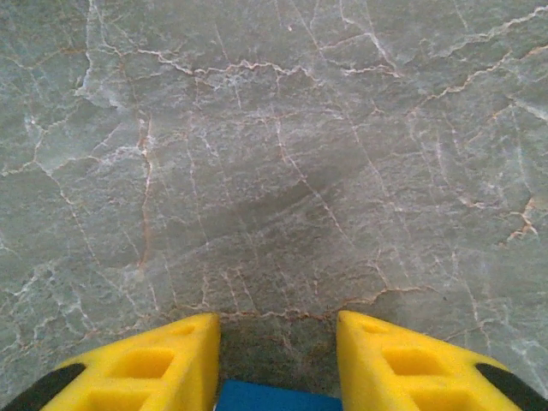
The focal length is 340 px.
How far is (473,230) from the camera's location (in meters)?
0.093

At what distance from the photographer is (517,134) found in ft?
0.302

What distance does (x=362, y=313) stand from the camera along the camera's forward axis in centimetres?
9.4

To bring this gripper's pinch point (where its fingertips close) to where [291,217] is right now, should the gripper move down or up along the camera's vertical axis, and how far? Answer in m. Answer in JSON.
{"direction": "up", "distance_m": 0.031}

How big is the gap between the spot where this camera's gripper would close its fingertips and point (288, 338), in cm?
0.4

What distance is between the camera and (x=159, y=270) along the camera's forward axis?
0.313ft

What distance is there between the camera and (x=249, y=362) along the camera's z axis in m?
0.095

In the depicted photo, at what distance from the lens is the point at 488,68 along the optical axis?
3.63 inches

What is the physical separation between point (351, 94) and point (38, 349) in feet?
0.381

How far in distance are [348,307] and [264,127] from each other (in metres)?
0.056

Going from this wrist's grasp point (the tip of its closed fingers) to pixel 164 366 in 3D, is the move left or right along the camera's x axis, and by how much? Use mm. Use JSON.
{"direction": "left", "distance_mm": 25}

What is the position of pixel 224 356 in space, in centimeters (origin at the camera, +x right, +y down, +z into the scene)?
(-1.5, 4.4, 9.5)

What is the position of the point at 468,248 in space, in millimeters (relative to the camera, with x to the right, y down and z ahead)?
(53, 13, 93)

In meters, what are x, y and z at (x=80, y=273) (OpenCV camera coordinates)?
(-0.057, 0.021, 0.096)

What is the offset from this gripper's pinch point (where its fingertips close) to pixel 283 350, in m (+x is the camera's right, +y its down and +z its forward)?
(0.001, 0.007, 0.001)

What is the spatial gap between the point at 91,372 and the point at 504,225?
106mm

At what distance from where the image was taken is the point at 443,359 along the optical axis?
0.215 ft

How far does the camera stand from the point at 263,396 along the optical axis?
0.090m

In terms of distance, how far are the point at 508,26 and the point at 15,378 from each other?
17.2 centimetres

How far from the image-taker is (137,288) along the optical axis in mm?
96

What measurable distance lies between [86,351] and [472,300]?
0.365ft
